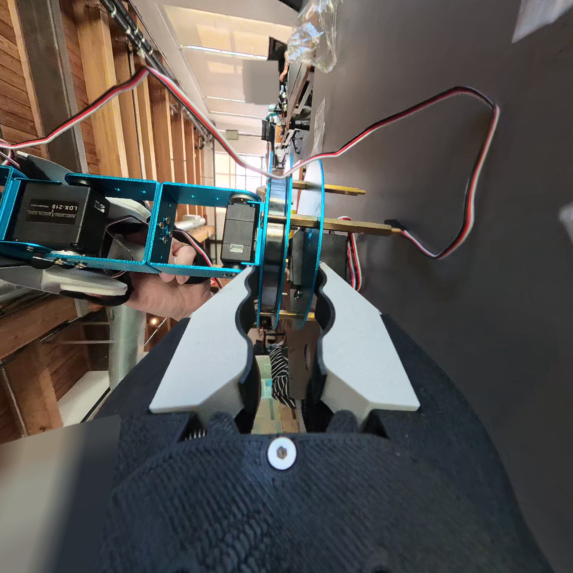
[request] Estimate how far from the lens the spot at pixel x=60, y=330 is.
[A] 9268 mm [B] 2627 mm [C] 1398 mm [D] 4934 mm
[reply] B
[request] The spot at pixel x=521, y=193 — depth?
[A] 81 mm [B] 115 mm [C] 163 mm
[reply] A
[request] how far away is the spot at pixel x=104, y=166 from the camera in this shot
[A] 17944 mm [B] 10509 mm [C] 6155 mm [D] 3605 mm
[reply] D
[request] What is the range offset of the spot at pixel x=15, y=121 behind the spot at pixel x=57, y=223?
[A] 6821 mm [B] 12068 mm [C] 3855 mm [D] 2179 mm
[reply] D
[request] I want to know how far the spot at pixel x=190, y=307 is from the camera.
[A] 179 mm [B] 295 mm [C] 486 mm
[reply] B
